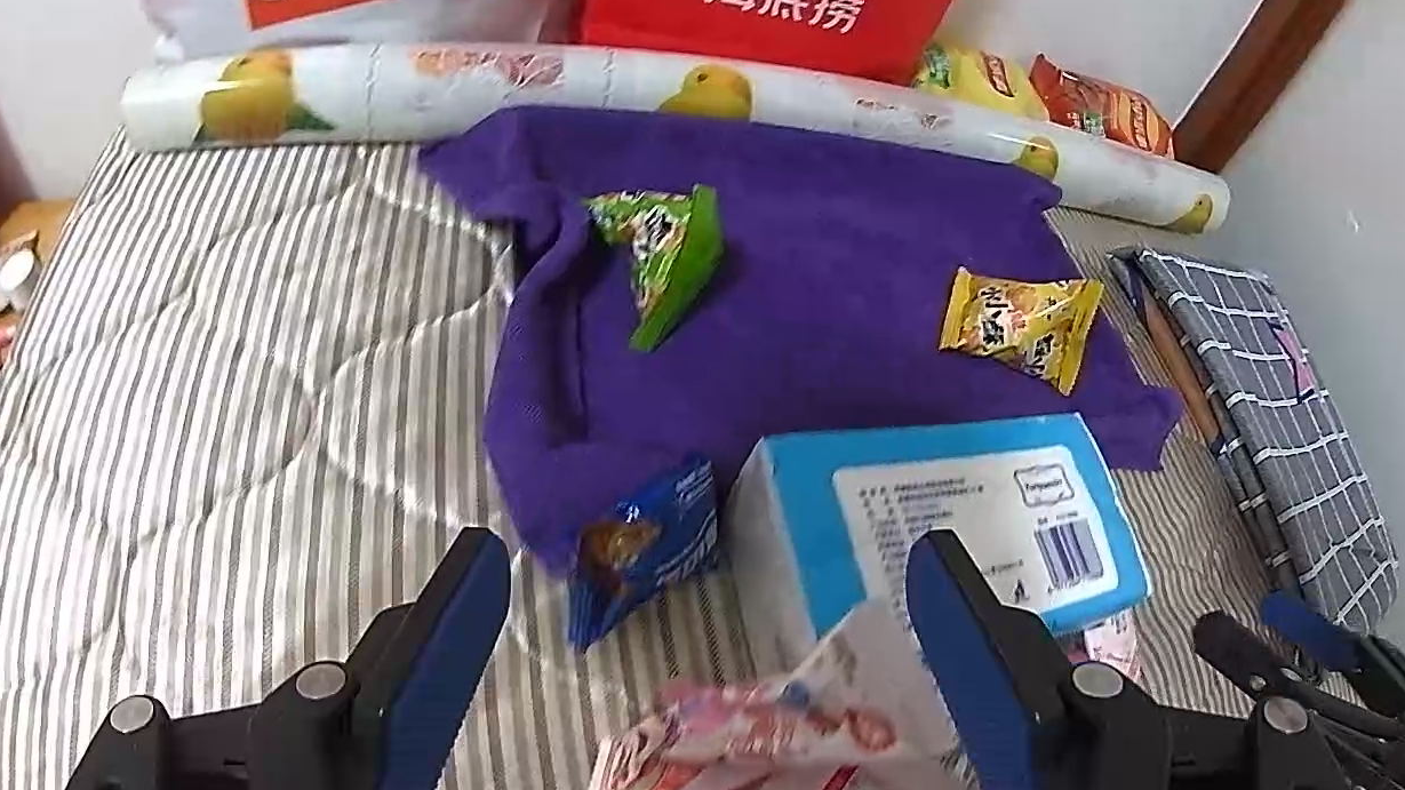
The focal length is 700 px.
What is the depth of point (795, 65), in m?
0.41
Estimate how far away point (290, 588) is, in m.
0.20
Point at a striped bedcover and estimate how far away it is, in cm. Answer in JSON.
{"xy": [228, 460], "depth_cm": 22.2}
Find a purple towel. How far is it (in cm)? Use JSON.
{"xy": [819, 320], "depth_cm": 34.2}
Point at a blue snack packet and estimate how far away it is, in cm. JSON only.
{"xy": [660, 536], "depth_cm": 22.0}
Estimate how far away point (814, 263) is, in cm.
36.8
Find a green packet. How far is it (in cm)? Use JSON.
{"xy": [672, 232], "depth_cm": 28.6}
